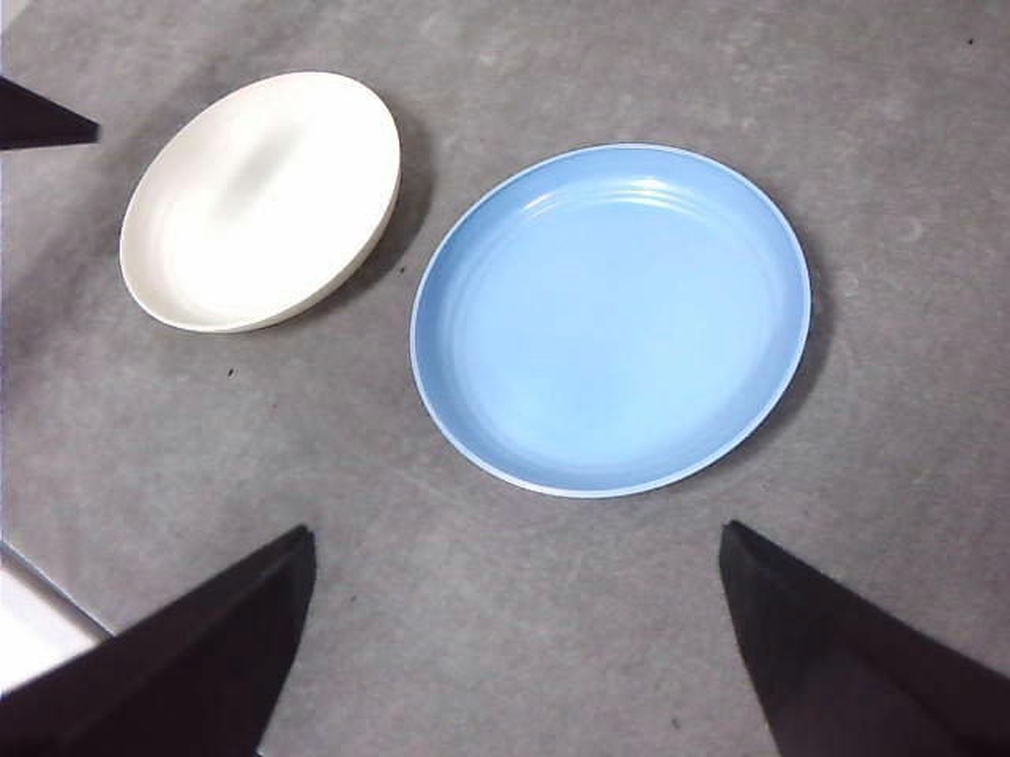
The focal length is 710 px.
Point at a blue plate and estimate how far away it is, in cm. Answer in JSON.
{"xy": [611, 319], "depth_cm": 37.4}
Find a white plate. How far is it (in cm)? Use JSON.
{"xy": [269, 197], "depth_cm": 48.0}
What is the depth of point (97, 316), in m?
0.49
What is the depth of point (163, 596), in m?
0.38
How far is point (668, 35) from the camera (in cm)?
45.3
